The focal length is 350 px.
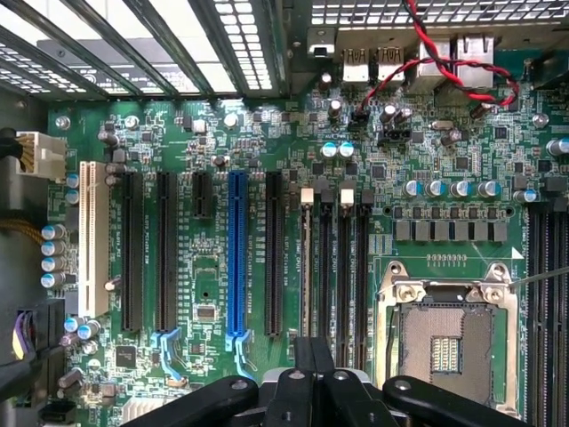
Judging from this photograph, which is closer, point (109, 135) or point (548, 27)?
point (548, 27)

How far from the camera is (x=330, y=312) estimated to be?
19.6cm

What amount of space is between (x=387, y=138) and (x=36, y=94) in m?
0.197

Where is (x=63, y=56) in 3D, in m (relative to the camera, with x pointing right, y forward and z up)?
(-0.097, 0.152, 0.071)

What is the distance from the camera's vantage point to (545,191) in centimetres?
18.8

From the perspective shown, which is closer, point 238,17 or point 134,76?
point 238,17

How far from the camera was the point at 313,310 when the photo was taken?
19.6cm

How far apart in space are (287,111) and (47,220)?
155mm

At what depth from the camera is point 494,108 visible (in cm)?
19.2

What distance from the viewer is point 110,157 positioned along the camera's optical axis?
203 millimetres

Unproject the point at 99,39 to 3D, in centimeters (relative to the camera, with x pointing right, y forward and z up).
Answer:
(-7.4, 13.9, 7.2)

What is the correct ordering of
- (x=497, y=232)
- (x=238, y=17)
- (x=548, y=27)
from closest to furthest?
1. (x=238, y=17)
2. (x=548, y=27)
3. (x=497, y=232)

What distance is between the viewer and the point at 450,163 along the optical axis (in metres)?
0.194

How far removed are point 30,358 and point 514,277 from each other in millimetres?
246

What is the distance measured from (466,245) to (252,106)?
143 mm

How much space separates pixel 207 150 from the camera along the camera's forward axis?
20.2 cm

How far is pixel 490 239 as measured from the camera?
18.8 cm

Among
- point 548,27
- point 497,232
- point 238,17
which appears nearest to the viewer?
point 238,17

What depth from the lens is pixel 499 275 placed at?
0.191 m

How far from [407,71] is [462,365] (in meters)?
0.162

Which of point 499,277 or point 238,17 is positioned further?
point 499,277

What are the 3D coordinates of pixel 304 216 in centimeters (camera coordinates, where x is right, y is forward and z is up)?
(1.1, 19.1, 0.1)

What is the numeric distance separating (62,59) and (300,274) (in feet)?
0.511
